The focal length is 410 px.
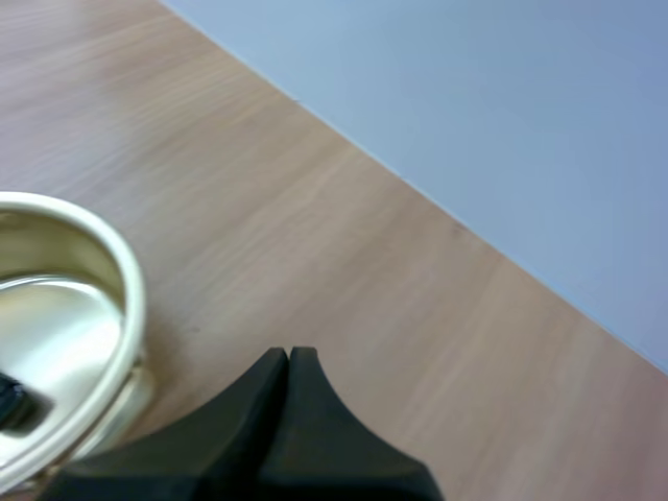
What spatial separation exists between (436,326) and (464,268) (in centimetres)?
6.5

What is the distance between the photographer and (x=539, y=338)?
332 mm

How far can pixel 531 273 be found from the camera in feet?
1.20

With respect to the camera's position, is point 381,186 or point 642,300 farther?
point 381,186

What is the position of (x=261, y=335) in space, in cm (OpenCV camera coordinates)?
(-5.4, 5.8, 29.1)

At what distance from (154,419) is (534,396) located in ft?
0.89

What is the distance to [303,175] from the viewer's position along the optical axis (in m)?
0.37

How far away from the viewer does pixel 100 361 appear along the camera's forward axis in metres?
0.26

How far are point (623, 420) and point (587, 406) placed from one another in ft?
0.10

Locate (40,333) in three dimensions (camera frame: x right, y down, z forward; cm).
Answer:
(-19.2, 5.1, 26.0)

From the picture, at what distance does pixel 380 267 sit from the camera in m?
0.34

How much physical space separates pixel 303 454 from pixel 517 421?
288 mm

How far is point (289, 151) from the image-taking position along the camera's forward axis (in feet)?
1.27

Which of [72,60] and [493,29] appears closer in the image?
[493,29]

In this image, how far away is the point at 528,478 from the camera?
27.4 cm

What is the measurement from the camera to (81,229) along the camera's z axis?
229 millimetres

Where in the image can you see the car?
(9, 400)

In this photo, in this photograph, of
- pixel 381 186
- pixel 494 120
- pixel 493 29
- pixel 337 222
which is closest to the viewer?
pixel 493 29
